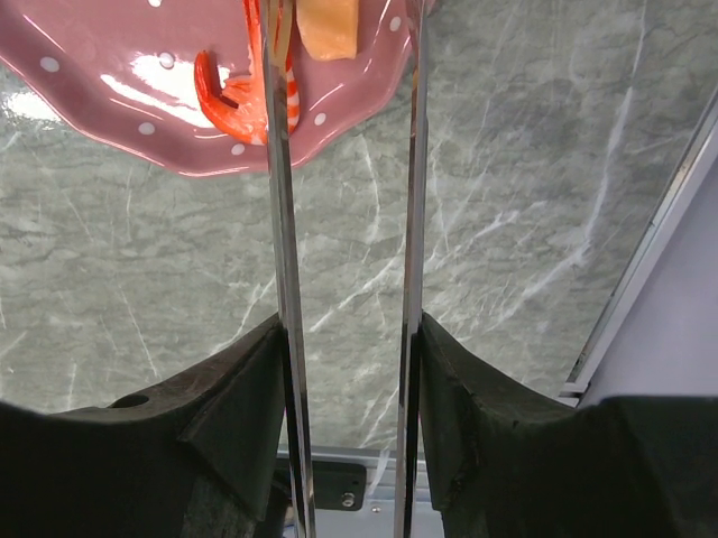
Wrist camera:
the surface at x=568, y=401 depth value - 35 cm
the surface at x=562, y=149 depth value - 23 cm
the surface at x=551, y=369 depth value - 32 cm
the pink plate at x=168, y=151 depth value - 21 cm
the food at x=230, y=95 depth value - 20 cm
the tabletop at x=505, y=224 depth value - 25 cm
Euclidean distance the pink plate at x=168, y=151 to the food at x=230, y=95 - 4 cm
